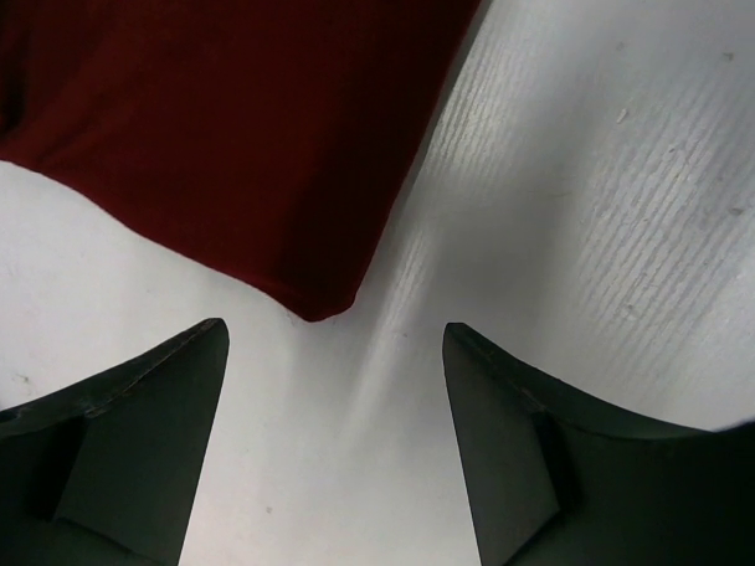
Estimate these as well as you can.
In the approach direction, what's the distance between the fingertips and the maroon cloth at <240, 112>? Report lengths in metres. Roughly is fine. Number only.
0.07
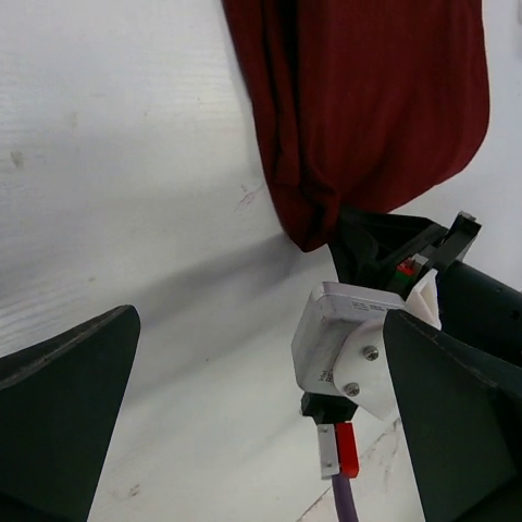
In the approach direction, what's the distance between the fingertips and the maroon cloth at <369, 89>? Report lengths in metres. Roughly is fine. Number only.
0.21
